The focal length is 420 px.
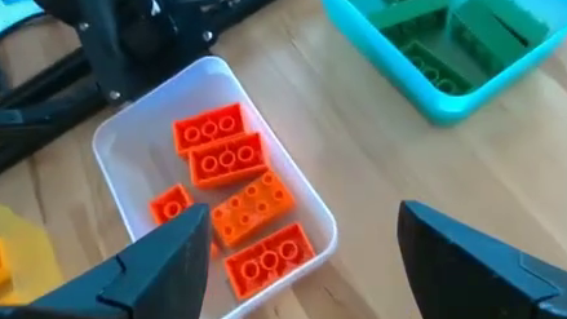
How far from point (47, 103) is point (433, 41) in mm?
368

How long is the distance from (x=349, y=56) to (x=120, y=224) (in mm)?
258

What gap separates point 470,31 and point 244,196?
22.6 centimetres

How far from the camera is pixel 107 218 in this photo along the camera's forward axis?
14.84 inches

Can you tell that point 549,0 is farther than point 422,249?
Yes

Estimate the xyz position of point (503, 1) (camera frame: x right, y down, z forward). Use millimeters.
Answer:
(178, -128, 340)

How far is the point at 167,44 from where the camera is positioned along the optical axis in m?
0.386

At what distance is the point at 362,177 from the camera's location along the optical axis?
0.343 metres

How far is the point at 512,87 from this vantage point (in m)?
0.344

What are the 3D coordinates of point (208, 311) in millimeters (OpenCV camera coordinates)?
(-59, 119, 327)

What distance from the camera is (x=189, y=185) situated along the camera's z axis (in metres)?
0.366

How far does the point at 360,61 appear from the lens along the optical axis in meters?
0.383

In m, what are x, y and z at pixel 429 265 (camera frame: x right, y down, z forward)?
(0.031, 0.022, 0.090)

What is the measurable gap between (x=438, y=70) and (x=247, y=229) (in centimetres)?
20.0

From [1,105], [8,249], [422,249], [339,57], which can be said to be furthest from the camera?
[1,105]

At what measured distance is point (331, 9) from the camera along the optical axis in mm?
379

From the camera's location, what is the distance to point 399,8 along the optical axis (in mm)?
354

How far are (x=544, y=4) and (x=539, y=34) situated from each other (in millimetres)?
23

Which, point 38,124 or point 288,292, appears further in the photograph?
point 38,124

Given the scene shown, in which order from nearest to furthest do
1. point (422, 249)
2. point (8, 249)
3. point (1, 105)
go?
1. point (422, 249)
2. point (8, 249)
3. point (1, 105)

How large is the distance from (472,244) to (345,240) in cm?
25.2

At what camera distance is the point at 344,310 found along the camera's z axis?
31.0 centimetres
